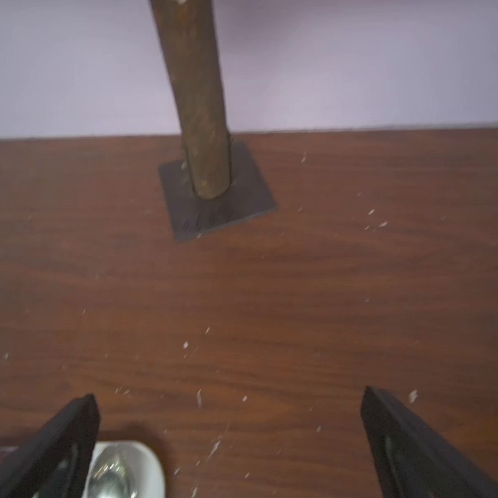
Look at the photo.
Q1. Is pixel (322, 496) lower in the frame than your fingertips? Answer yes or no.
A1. yes

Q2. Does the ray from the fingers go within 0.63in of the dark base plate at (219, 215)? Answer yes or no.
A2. no

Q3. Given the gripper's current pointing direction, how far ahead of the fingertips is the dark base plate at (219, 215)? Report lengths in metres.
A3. 0.285m

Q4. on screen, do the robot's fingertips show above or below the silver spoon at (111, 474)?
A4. above

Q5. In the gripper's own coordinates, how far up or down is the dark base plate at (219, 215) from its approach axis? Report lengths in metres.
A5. down by 0.038m

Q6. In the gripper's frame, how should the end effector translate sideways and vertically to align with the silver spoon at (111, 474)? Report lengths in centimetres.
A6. left by 9.6cm and down by 19.0cm

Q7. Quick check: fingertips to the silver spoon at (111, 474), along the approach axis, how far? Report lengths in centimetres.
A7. 7.6cm

